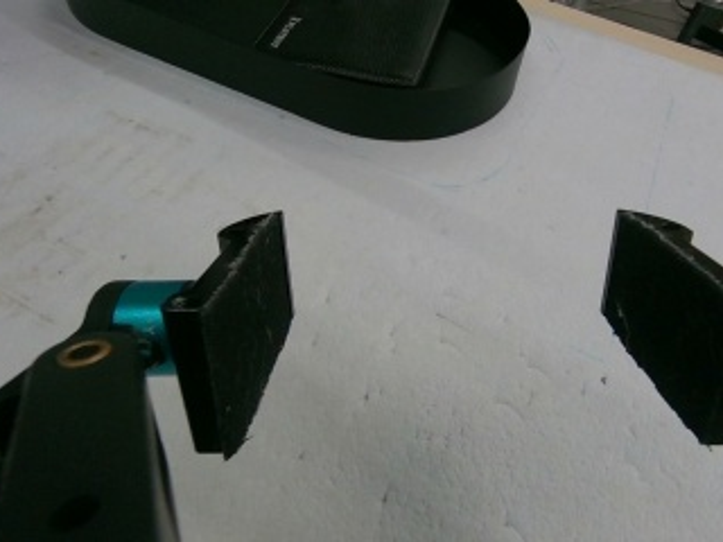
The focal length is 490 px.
**depth of point (x=699, y=355)
Tell me briefly.**
Roughly 0.076 m.

**Find out if point (x=141, y=25) is farther than 0.5 m from the camera**
No.

**From where this photo was taken, how far away is point (x=624, y=141)? Tell me briefly.**
I'd say 0.252 m.

